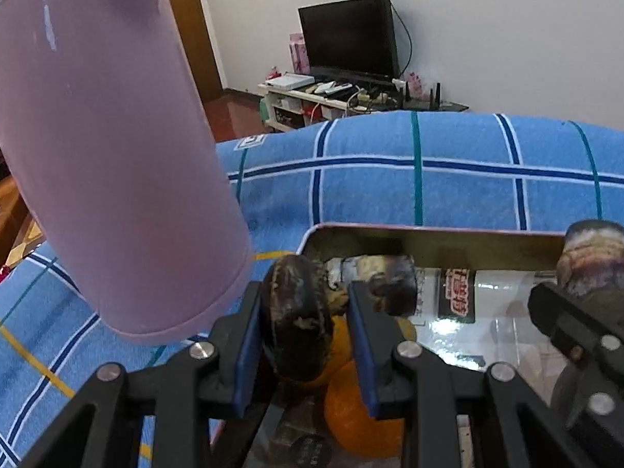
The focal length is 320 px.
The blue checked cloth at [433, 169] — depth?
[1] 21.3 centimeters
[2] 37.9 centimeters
[1] 21.3 centimeters
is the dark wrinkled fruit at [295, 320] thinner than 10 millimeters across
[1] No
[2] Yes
[1] No
